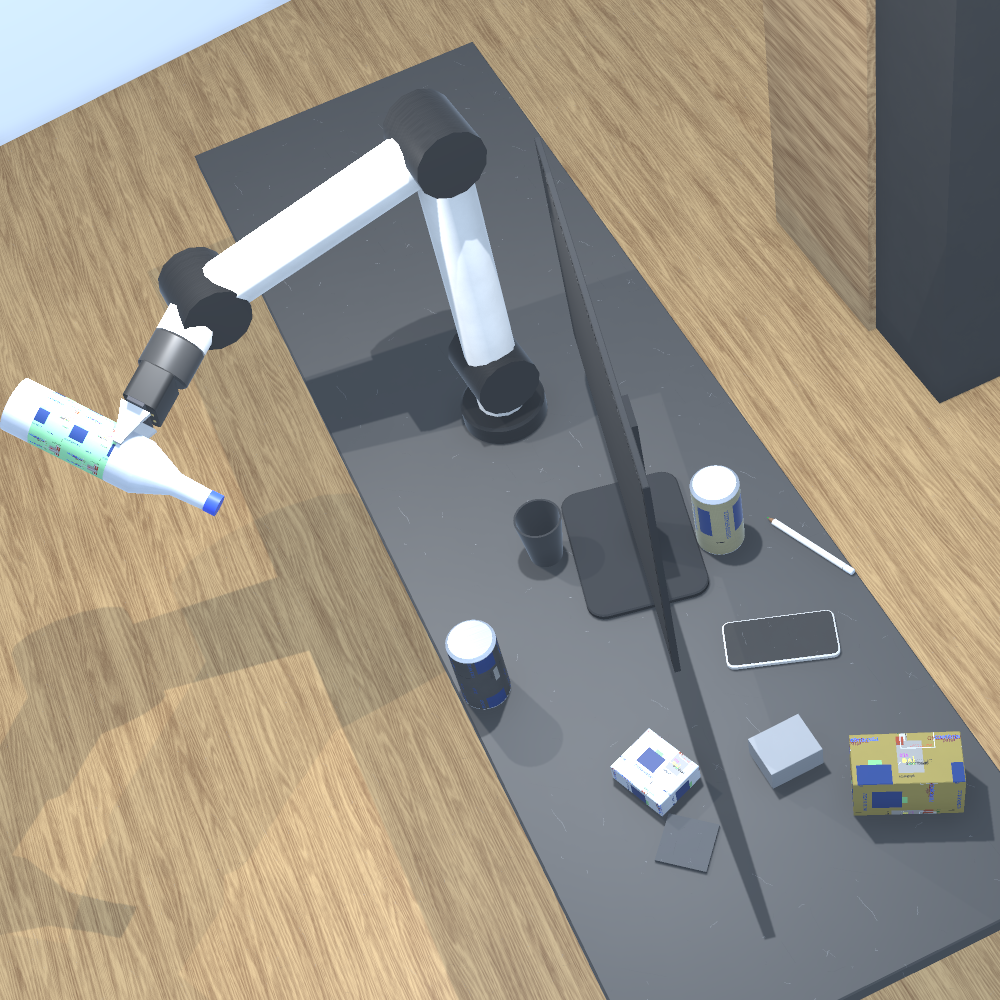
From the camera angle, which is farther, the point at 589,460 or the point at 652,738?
the point at 589,460

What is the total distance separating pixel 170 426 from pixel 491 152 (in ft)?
3.532

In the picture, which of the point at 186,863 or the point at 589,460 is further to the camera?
the point at 186,863

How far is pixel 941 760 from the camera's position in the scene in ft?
6.616

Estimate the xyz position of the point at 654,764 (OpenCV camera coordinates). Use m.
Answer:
(0.192, 0.329, 2.134)

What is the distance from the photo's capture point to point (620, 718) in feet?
7.272

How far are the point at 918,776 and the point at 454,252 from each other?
0.889m

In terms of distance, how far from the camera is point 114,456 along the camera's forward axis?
222.6 centimetres

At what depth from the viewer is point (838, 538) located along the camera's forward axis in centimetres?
317.3

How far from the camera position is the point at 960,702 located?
2924 millimetres

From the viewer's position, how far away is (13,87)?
4.262 metres

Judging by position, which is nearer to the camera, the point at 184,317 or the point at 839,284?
the point at 184,317

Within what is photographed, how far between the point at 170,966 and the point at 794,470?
57.38 inches

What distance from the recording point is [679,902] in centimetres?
204.9

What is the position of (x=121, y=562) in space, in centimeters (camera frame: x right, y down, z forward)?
(-75.9, 12.5, 343.7)

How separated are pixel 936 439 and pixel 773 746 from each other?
1329mm

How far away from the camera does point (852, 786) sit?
6.696ft
